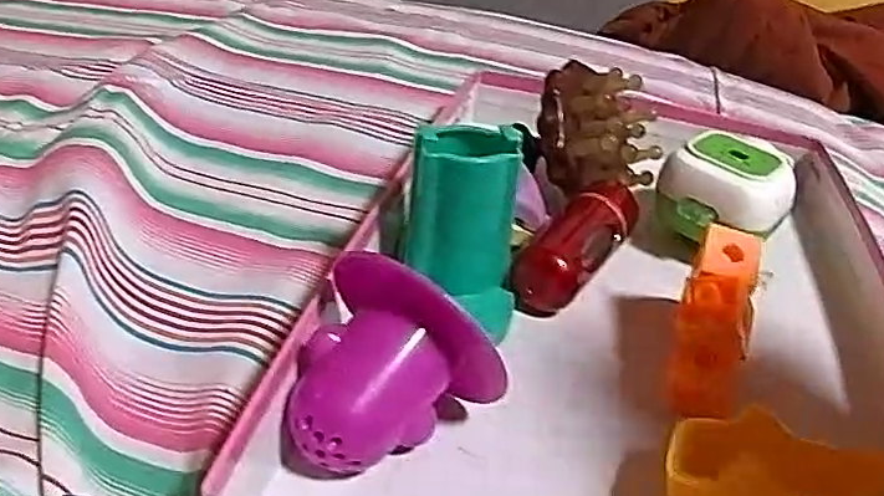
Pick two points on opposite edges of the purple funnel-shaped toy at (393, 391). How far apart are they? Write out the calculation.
Real size ≈ 5.1 cm
Edge pixels: (359, 475), (437, 286)
Size in the image = √((437 - 359)² + (475 - 286)²) = 204 px
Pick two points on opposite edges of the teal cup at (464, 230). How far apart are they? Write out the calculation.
Real size ≈ 3.7 cm
Edge pixels: (402, 224), (514, 235)
Size in the image = √((514 - 402)² + (235 - 224)²) = 113 px
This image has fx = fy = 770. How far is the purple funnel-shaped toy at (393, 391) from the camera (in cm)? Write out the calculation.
Distance = focal length × real size / size in the image = 770 × 5.1 / 204 = 19.2 cm
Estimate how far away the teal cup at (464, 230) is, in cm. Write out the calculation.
Distance = focal length × real size / size in the image = 770 × 3.7 / 113 = 25.2 cm
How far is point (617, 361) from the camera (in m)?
0.246
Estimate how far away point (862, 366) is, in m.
0.249
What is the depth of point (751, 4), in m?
0.532
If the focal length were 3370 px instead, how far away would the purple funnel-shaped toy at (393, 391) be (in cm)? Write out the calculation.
Distance = focal length × real size / size in the image = 3370 × 5.1 / 204 = 84.2 cm
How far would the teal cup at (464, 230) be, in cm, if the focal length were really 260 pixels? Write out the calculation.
Distance = focal length × real size / size in the image = 260 × 3.7 / 113 = 8.5 cm
